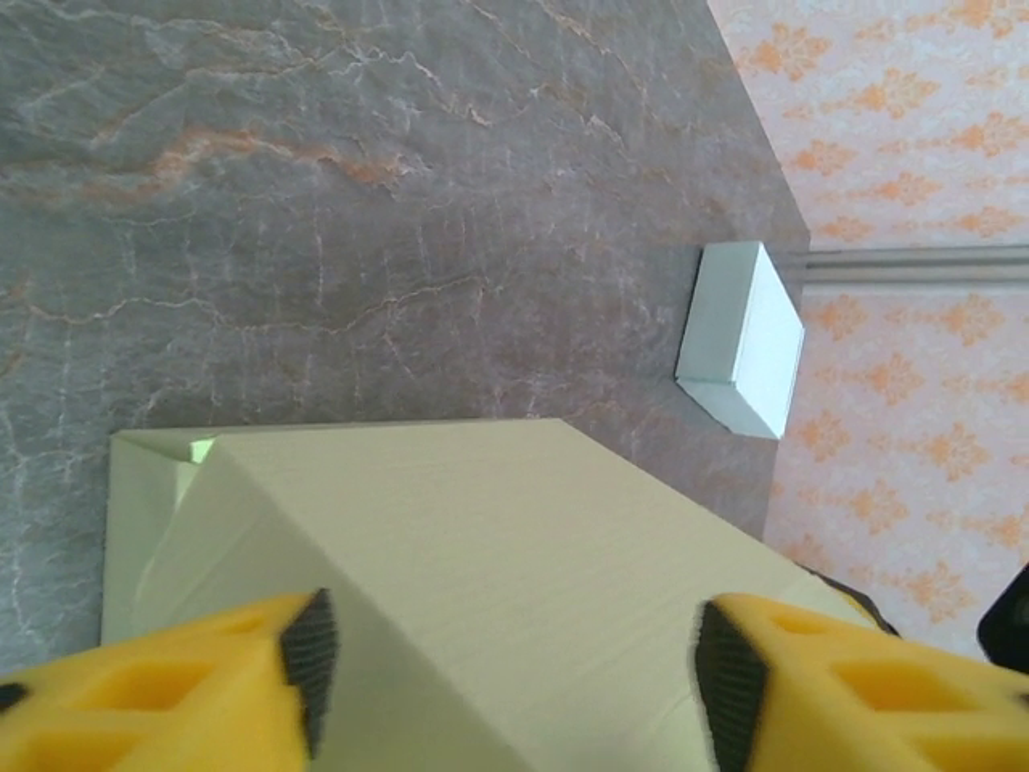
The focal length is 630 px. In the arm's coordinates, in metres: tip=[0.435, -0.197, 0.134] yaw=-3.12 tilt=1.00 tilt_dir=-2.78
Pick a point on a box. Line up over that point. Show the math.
Box: at (745, 330)
Where the gripper would land: (306, 546)
Offset right in the image ≈ 0.363 m
Offset up in the image ≈ 0.014 m
Image right, in the arm's axes = (cos(yaw), sin(yaw)) = (cos(-3.12), sin(-3.12)) = (-1.000, -0.022)
Image up, in the arm's axes = (-sin(yaw), cos(yaw)) = (0.022, -1.000)
Move = offset right * image right + offset up * image up = 0.363 * (-1.000, -0.022) + 0.014 * (0.022, -1.000) = (-0.363, -0.022) m
Goal = tip + move = (0.435, -0.197) + (-0.363, -0.022) = (0.072, -0.219) m
Length of the move = sqrt((-0.363)^2 + (-0.022)^2) = 0.364 m
Already lined up (within 0.02 m)? 0.364 >= 0.02, so no
